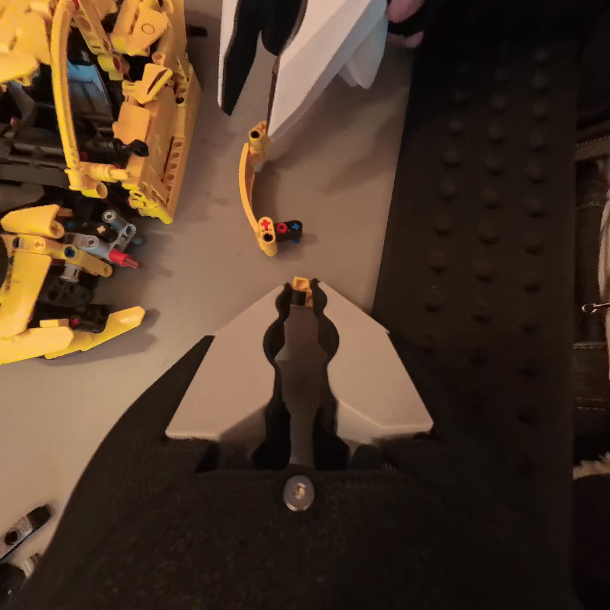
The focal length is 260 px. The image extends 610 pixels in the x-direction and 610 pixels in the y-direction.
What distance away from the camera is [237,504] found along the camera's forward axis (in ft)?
0.155

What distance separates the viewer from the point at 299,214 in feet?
0.550

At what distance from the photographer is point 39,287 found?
11.7 centimetres

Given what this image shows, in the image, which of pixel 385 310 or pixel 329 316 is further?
pixel 385 310

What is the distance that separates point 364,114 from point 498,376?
0.182 m

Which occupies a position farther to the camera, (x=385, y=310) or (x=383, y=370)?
(x=385, y=310)

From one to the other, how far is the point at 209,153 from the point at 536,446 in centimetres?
24.3

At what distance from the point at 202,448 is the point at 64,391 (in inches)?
5.41

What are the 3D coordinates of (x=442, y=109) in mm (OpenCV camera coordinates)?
(84, -119, 162)

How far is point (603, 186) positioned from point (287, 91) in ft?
0.795

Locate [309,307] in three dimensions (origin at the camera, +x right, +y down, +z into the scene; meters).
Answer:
(0.003, 0.002, 0.153)

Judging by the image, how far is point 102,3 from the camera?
13.1cm

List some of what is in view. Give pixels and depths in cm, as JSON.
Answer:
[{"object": "small black connector", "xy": [288, 229], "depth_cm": 14.7}]

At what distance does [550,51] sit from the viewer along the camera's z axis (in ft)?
0.555

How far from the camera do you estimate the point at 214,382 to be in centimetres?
7.6

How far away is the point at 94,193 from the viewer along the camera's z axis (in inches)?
5.09

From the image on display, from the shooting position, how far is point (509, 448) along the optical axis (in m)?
0.118

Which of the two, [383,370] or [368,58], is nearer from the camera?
[383,370]
